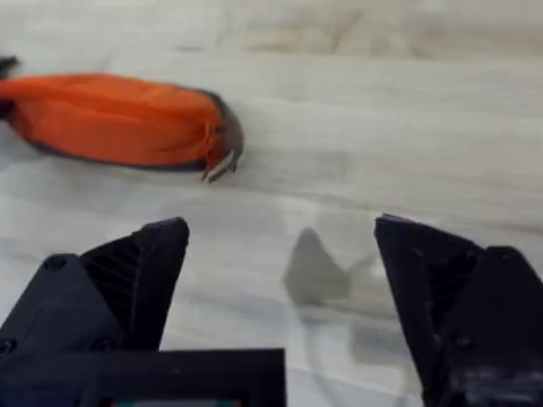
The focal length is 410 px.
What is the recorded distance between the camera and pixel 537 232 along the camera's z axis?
0.31 meters

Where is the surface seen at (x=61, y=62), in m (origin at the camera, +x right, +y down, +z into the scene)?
(-0.234, -0.158, 0.463)

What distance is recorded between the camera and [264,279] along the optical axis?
1.218 ft

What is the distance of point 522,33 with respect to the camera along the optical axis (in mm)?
330

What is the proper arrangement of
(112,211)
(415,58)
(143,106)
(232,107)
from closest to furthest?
(143,106)
(415,58)
(232,107)
(112,211)

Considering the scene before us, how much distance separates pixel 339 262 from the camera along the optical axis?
353 millimetres

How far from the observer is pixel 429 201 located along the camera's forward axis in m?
0.34

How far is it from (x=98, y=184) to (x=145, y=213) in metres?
0.06

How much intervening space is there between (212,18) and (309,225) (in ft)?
0.76

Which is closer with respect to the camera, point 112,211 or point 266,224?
point 266,224

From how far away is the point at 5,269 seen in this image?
456 mm

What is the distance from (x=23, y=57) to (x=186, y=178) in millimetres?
262

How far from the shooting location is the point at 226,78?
0.40 m

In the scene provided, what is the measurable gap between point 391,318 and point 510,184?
0.464 feet

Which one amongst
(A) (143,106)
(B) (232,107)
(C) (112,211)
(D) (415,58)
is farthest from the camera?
(C) (112,211)

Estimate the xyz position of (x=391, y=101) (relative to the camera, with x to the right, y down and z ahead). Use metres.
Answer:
(0.104, -0.089, 0.354)

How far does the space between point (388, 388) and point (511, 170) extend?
0.20 meters

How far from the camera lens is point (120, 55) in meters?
0.44

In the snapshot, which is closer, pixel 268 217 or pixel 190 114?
pixel 190 114

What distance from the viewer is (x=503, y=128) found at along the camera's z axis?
0.33 m

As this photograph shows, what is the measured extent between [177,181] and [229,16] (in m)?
0.17

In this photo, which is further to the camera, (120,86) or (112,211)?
(112,211)

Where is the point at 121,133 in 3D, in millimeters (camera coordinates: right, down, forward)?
(-124, -58, 344)
